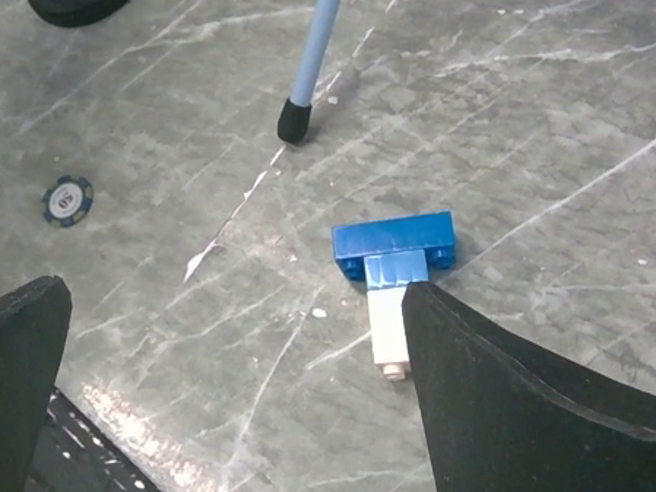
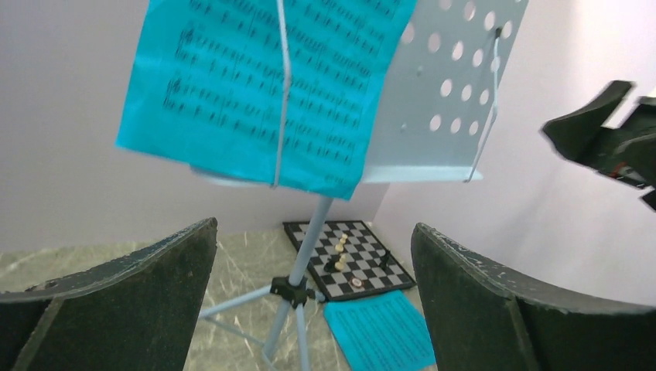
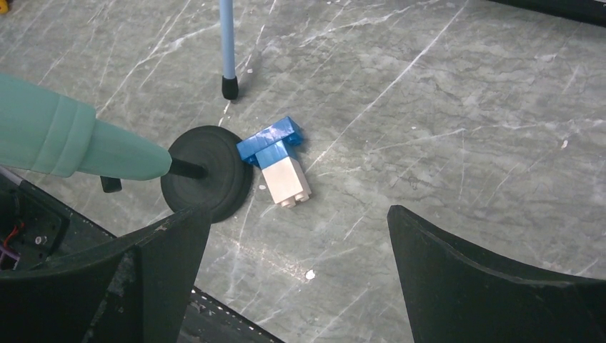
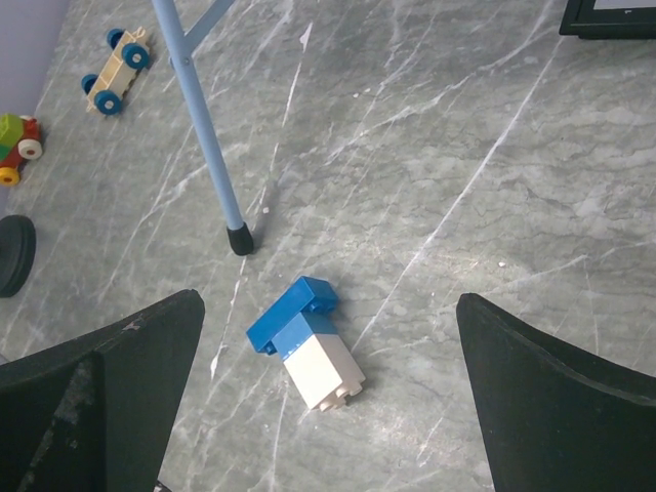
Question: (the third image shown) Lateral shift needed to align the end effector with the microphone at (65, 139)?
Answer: 3.4 inches to the left.

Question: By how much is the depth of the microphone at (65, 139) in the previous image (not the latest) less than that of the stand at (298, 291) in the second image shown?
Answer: 15.4 inches.

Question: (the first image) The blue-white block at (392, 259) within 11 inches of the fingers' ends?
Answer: Yes.

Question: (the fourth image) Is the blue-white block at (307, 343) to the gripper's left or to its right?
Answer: Left.

